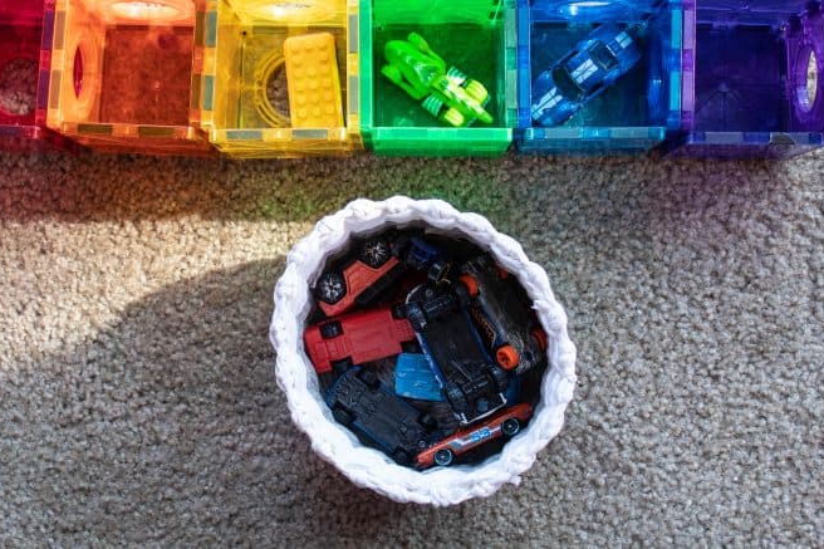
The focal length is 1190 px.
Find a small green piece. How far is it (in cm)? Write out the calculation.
Position in the image: (436, 83)
Edge pixels: (386, 45), (489, 123)
Size in the image = √((489 - 386)² + (123 - 45)²) = 129 px
Actual size ≈ 7.4 cm
Distance = focal length · actual size / size in the image = 1190 · 7.4 / 129 = 68.3 cm
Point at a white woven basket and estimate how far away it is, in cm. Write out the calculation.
Position in the image: (343, 437)
Edge pixels: (310, 234), (516, 483)
Size in the image = √((516 - 310)² + (483 - 234)²) = 323 px
Actual size ≈ 16.2 cm
Distance = focal length · actual size / size in the image = 1190 · 16.2 / 323 = 59.7 cm
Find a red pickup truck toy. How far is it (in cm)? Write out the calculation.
Position in the image: (357, 338)
Edge pixels: (305, 351), (412, 327)
Size in the image = √((412 - 305)² + (351 - 327)²) = 110 px
Actual size ≈ 6.0 cm
Distance = focal length · actual size / size in the image = 1190 · 6.0 / 110 = 64.9 cm
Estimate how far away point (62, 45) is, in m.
0.66
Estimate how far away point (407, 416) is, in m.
0.65
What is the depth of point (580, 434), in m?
0.67
